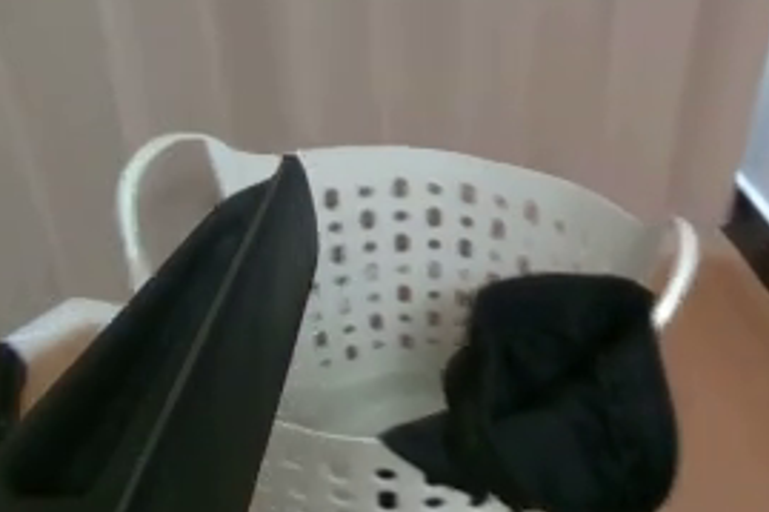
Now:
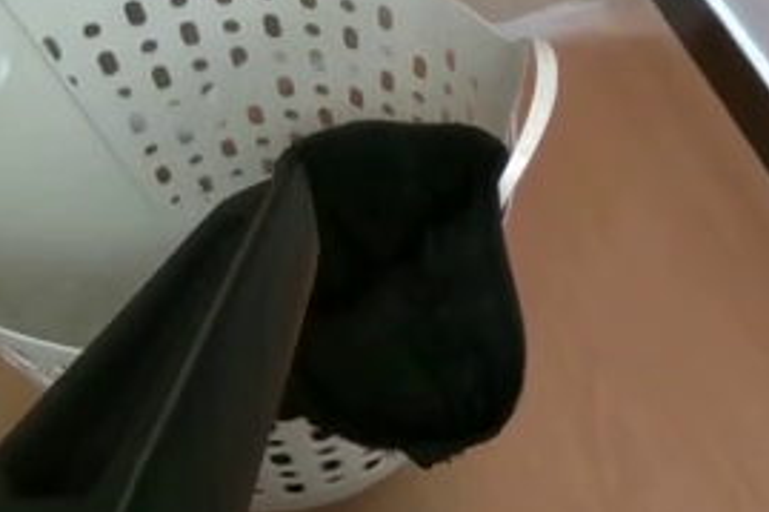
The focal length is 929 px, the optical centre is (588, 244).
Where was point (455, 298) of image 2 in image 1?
[622, 404]
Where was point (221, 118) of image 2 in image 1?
[376, 294]
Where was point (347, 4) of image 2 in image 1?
[499, 200]
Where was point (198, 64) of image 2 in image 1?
[368, 246]
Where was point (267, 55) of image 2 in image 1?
[425, 242]
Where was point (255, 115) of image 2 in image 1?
[404, 294]
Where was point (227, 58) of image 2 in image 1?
[392, 243]
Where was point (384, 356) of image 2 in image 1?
[561, 449]
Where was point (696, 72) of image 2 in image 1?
[762, 289]
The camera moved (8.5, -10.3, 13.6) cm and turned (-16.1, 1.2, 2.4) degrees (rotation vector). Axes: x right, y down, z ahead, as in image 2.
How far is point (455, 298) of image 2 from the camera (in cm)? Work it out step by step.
Same point in image 1: (622, 404)
Lens distortion: small
Without the rotation = (622, 404) rotated by (16.1, -1.2, -2.4) degrees = (603, 140)
Shift in y = 140 - 298 = -158 px
Pixels from centre = 140 - 244 = -104 px
Depth = (focal length × move down - pixels from centre × move ahead) / shift = (929 × (-10.3) - (-104) × 13.6) / (-158) = (-9568.7 - (-1414.4)) / (-158) = -8154.3 / (-158) = 51.6 cm
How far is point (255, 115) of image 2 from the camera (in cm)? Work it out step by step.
Same point in image 1: (404, 294)
Lens distortion: small
Without the rotation = (404, 294) rotated by (16.1, -1.2, -2.4) degrees = (376, 37)
Shift in x = 376 - 255 = 121 px
Pixels from centre = 376 - 588 = -212 px
Depth = (focal length × move right - pixels from centre × move ahead) / shift = (929 × 8.5 - (-212) × 13.6) / 121 = (7896.5 - (-2883.2)) / 121 = 10779.7 / 121 = 89.1 cm
